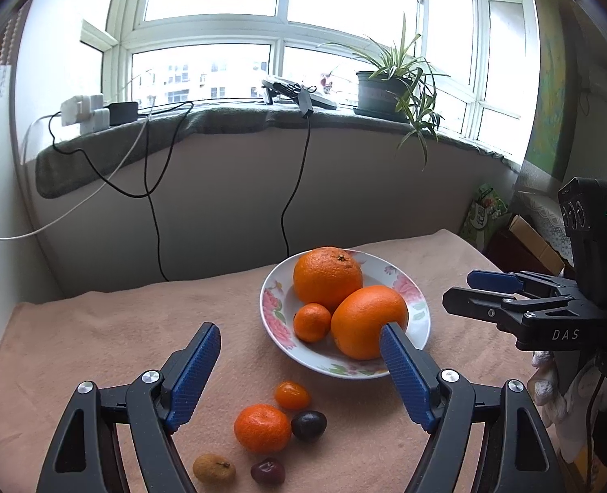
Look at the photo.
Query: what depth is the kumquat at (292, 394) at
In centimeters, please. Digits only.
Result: 16.8
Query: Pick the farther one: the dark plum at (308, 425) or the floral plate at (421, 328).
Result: floral plate
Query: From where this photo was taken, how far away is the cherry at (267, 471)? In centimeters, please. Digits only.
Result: 11.5
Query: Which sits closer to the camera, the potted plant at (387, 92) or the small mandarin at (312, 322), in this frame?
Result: small mandarin
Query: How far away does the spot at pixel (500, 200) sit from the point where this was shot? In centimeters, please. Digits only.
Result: 64.7
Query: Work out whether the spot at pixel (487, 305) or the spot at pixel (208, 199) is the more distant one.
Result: spot at pixel (208, 199)
